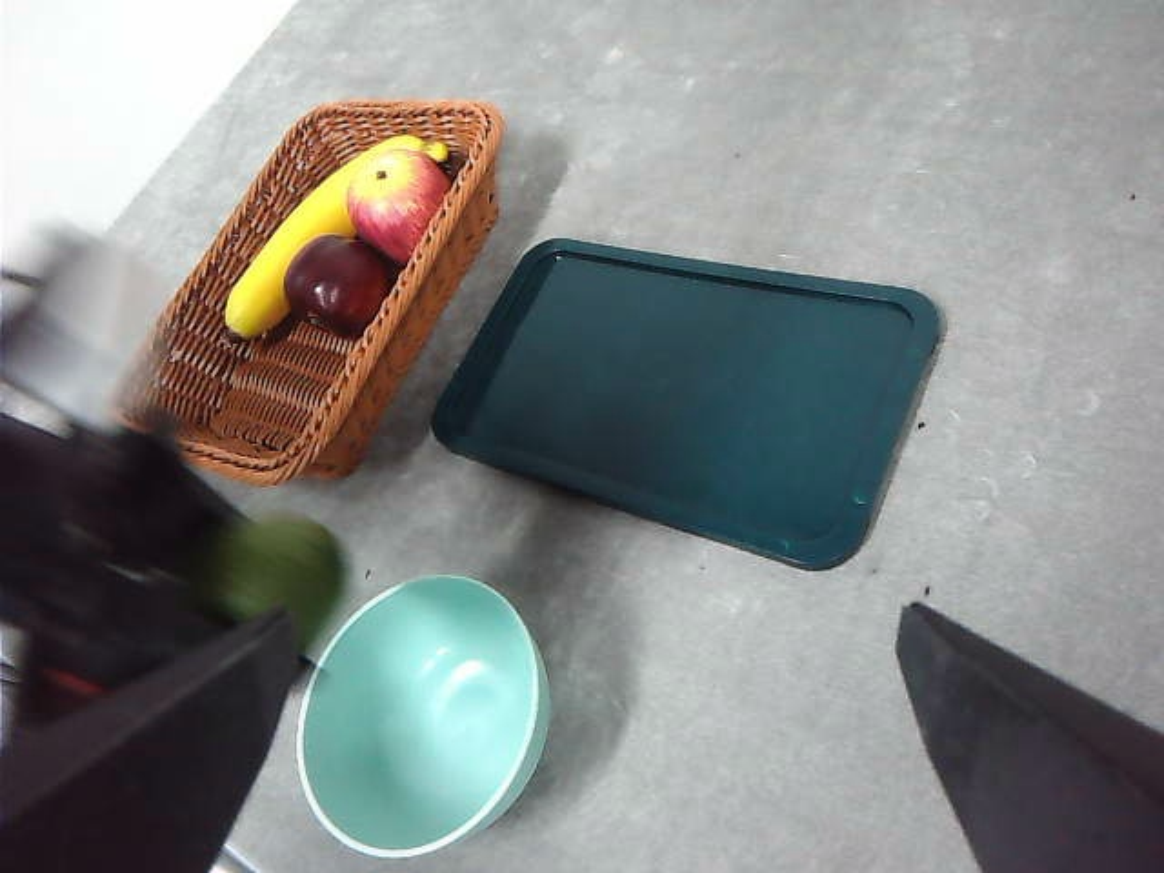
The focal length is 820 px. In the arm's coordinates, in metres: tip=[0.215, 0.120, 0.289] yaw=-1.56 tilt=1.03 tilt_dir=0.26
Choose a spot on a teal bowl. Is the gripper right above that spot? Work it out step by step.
Teal bowl: at (426, 704)
Where the gripper would land: (849, 864)
Error right in the picture ≈ -0.197 m
Error up in the picture ≈ 0.079 m
Picture right, in the arm's axes = (cos(yaw), sin(yaw)) = (cos(-1.56), sin(-1.56)) = (0.011, -1.000)
Picture up, in the arm's axes = (-sin(yaw), cos(yaw)) = (1.000, 0.011)
Move = error right · picture right + error up · picture up = -0.197 · (0.011, -1.000) + 0.079 · (1.000, 0.011) = (0.077, 0.198) m
Goal = tip + move = (0.215, 0.120) + (0.077, 0.198) = (0.292, 0.318) m
Distance to move = √(0.077² + 0.198²) = 0.212 m
Lined up (within 0.02 m)? 0.212 ≥ 0.02, so no
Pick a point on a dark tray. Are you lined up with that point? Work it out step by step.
Dark tray: at (721, 401)
Where the gripper would land: (849, 864)
Error right in the picture ≈ -0.028 m
Error up in the picture ≈ 0.223 m
Picture right, in the arm's axes = (cos(yaw), sin(yaw)) = (cos(-1.56), sin(-1.56)) = (0.011, -1.000)
Picture up, in the arm's axes = (-sin(yaw), cos(yaw)) = (1.000, 0.011)
Move = error right · picture right + error up · picture up = -0.028 · (0.011, -1.000) + 0.223 · (1.000, 0.011) = (0.223, 0.030) m
Goal = tip + move = (0.215, 0.120) + (0.223, 0.030) = (0.438, 0.150) m
Distance to move = √(0.223² + 0.030²) = 0.225 m
Lined up (within 0.02 m)? 0.225 ≥ 0.02, so no
